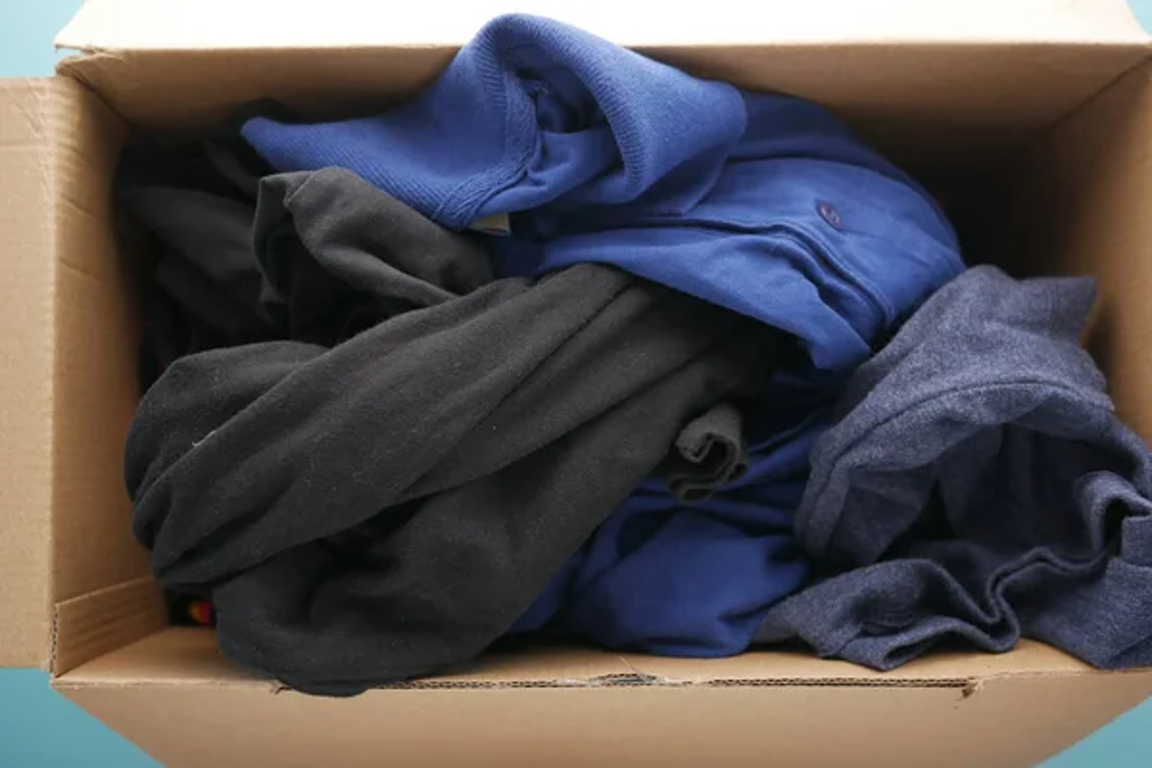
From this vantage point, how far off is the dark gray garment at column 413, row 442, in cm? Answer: 57.1
